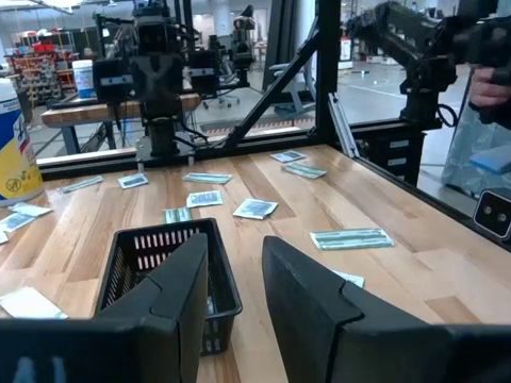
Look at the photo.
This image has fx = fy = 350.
Can you see if the black basket located at x=142, y=251 is left of the fingertips? Yes
What is the remaining forward travel for the fingers to reach the black basket located at x=142, y=251? Reply in plain English. About 9.6 in, forward only.
